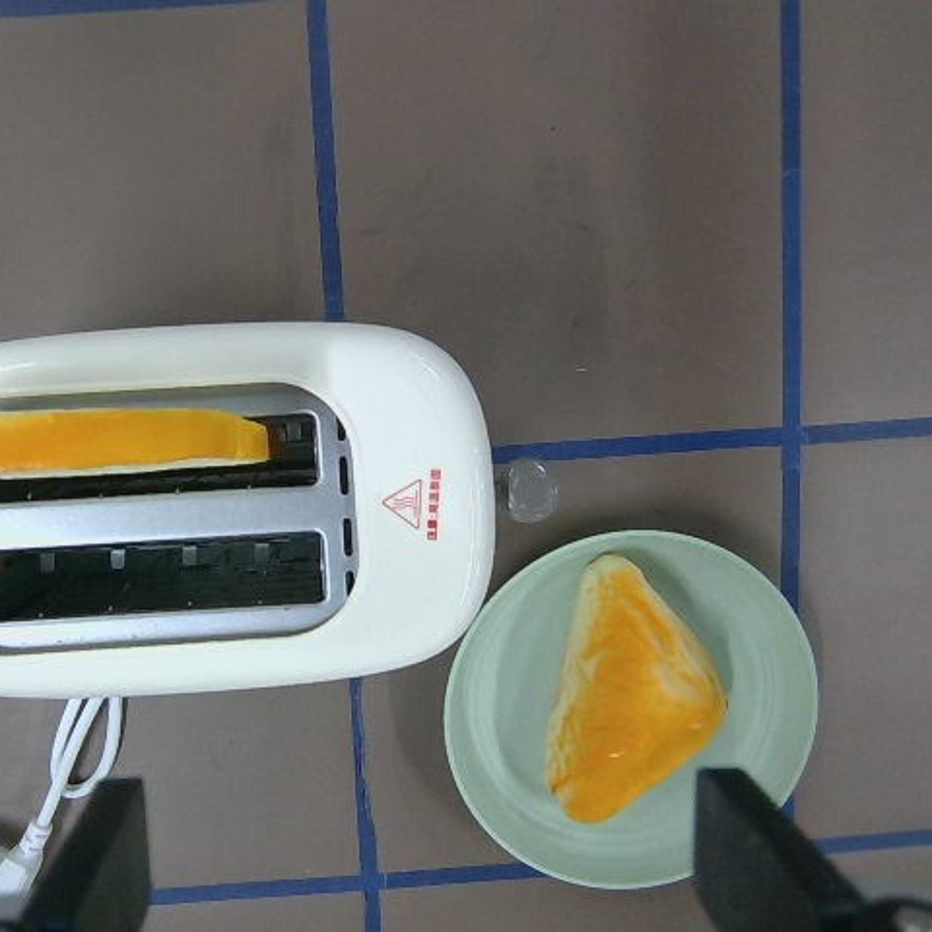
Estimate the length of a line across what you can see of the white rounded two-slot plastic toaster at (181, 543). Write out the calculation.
Physical size ≈ 12.7 cm
Opposite edges: (167, 329), (192, 689)
Size in the image = √((192 − 167)² + (689 − 329)²) = 361 px
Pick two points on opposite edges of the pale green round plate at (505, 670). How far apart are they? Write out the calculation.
Physical size ≈ 19.8 cm
Opposite edges: (478, 820), (776, 590)
Size in the image = √((776 − 478)² + (820 − 590)²) = 376 px
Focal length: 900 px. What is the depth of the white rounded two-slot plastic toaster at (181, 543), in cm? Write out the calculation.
Depth = focal length × physical size / size in the image = 900 × 12.7 / 361 = 31.7 cm
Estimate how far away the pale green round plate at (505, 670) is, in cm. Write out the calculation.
Depth = focal length × physical size / size in the image = 900 × 19.8 / 376 = 47.4 cm
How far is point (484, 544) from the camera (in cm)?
31.7
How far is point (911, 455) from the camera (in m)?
0.483
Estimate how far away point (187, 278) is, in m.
0.462
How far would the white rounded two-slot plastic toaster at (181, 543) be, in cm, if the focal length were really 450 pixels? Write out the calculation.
Depth = focal length × physical size / size in the image = 450 × 12.7 / 361 = 15.8 cm
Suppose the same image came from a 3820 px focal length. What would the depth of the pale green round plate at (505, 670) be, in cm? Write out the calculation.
Depth = focal length × physical size / size in the image = 3820 × 19.8 / 376 = 201.2 cm
